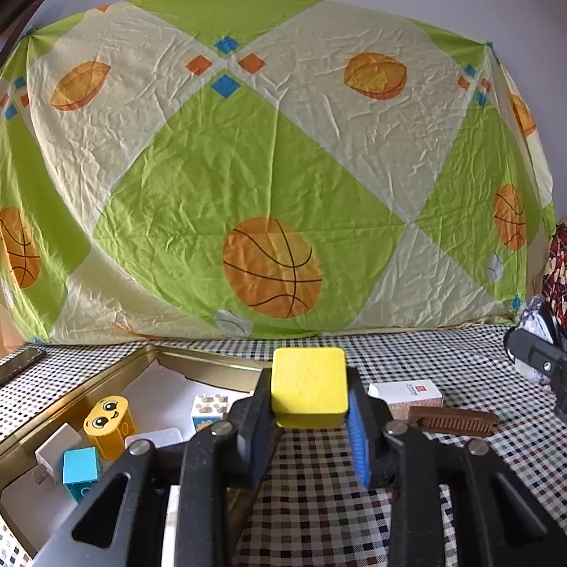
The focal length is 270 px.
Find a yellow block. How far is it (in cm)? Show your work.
Pixel: (309, 381)
Endpoints: (271, 388), (347, 387)
Size in pixels = √((347 - 271)² + (388 - 387)²) = 76 px
Actual size ≈ 3.0 cm
Depth = focal length × actual size / size in pixels = 270 × 3.0 / 76 = 10.7 cm
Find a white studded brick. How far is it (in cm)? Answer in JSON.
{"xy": [209, 406], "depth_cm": 21.8}
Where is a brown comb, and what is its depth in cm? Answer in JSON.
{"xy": [454, 422], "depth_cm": 23.3}
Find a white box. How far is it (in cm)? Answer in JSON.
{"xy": [407, 390], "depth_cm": 28.1}
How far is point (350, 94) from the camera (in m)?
0.366
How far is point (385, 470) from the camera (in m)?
0.065
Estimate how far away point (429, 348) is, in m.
0.443
